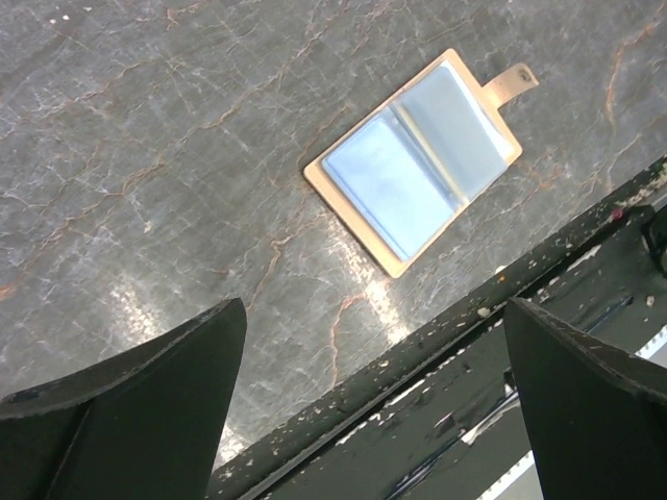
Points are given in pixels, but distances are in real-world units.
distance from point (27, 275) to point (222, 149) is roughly 13.6cm
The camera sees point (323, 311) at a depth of 32.6cm.
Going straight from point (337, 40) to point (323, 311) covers 19.6cm.
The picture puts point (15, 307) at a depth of 28.0cm.
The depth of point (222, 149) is 30.8cm.
